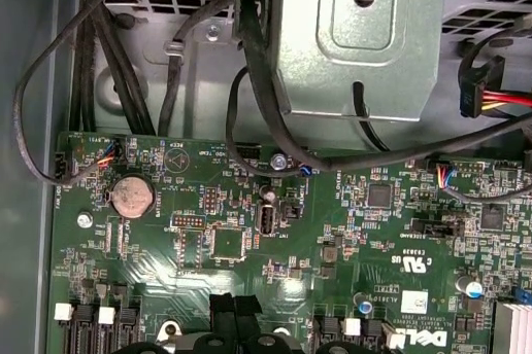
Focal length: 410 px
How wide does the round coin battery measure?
21 mm
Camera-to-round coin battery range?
197 mm
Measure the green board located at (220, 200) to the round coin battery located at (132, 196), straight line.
43 mm
